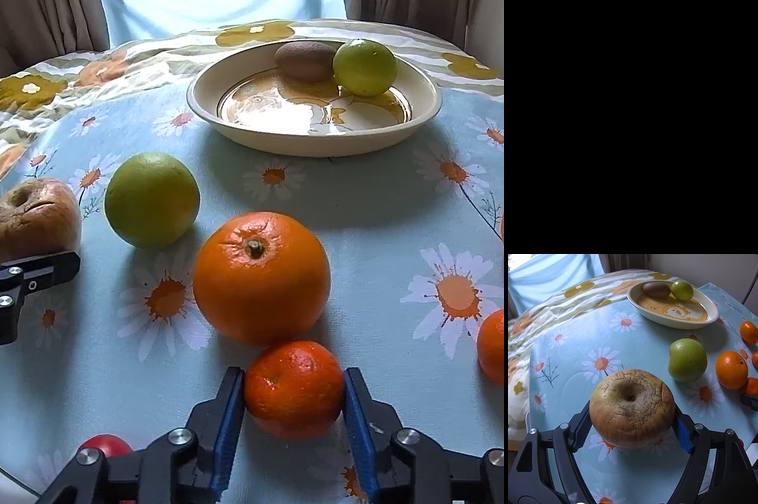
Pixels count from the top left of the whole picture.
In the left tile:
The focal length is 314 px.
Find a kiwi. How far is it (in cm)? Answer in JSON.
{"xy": [304, 61], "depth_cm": 21.6}
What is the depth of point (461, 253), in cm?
16.0
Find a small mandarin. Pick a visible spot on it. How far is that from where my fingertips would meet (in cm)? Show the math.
Where the fingertips would meet: at (293, 384), depth ~ 12.9 cm
Small mandarin: at (294, 389), depth ~ 10.2 cm
Forward = object depth - fingertip depth = 10.2 - 12.9 = -2.7 cm
Right of the fingertips ~ 0.0 cm
Down from the fingertips ~ -0.6 cm
Total distance = sqrt(forward**2 + right**2 + down**2) = sqrt((-2.7)**2 + 0.0**2 + (-0.6)**2) = 2.8 cm
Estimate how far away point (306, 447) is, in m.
0.121
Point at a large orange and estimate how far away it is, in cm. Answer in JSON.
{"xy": [262, 277], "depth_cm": 11.0}
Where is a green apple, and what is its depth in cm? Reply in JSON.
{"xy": [152, 199], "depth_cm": 13.4}
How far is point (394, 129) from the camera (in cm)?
15.6
